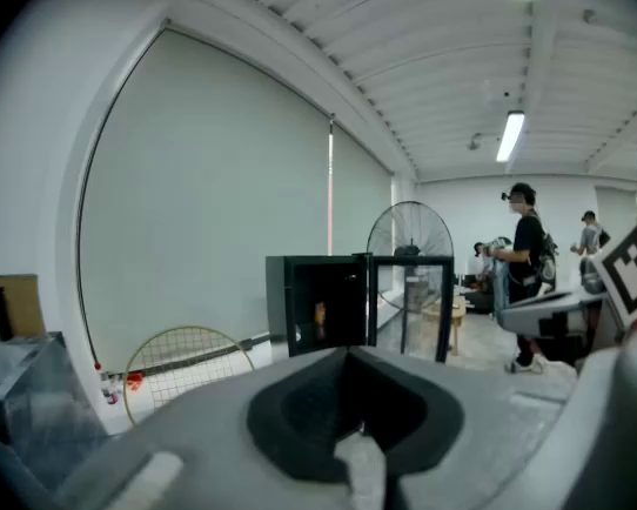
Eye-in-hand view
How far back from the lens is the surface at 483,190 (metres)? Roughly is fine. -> 2.48 m
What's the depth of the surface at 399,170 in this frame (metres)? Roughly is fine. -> 2.87 m
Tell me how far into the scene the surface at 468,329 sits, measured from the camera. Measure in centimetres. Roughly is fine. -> 171 cm
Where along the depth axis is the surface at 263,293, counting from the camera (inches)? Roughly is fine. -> 47 in
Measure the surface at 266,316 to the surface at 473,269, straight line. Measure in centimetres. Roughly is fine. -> 360 cm
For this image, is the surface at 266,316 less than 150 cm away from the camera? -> yes
